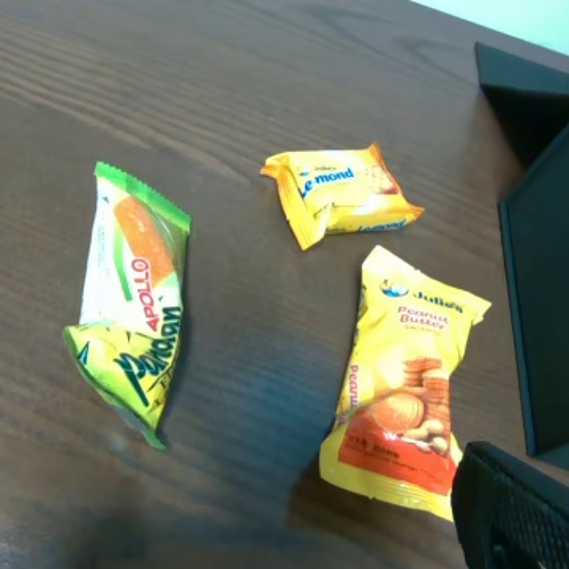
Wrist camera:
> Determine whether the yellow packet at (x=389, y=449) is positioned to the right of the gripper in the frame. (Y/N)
Y.
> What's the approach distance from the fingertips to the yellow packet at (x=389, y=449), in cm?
7.9
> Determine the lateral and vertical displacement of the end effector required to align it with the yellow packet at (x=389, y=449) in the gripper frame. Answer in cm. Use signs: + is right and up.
[6.8, -7.2]
